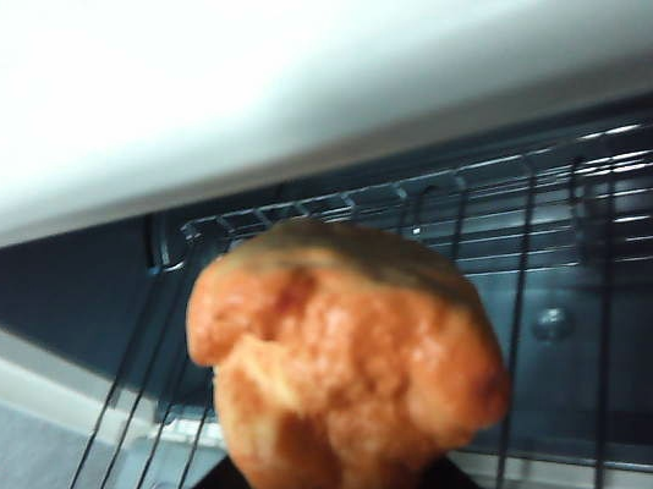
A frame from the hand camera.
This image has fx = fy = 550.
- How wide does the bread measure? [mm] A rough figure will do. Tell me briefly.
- Roughly 43 mm.
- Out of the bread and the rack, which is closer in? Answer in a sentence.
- The closer one is the bread.
